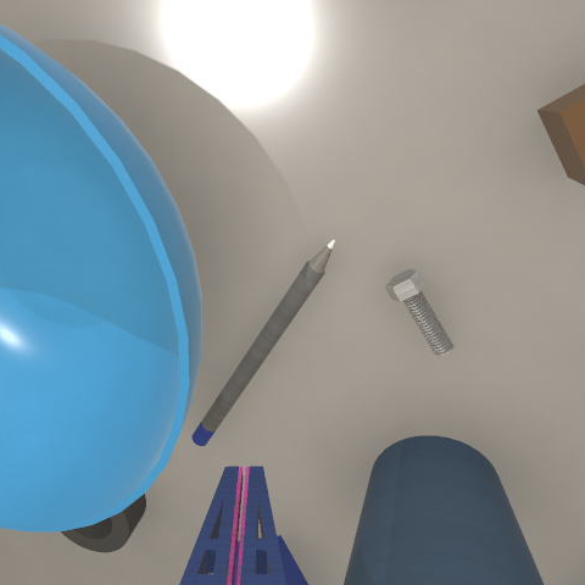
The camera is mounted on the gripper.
> Gripper vs the bowl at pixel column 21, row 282 in the camera picture: move up or move down to point straight at it?
up
> In your own frame, how far and which ways do you need to move to touch the bolt?
6.2 cm to the right / 2.3 cm up / 6.0 cm forward
> The pen sideways from the fingers: how far?
0.3 cm to the right
> State the lateral offset of the bowl with respect to the gripper tips.
11.4 cm to the left
> To aim the TCP right at the spot at pixel column 159, row 577, is that up or down in the image?
down
> Fingertips to the spot at pixel column 42, row 401, what's the distance?
~14.1 cm
> Tell me how much farther the gripper must advance to line up with the pen.
~7.6 cm
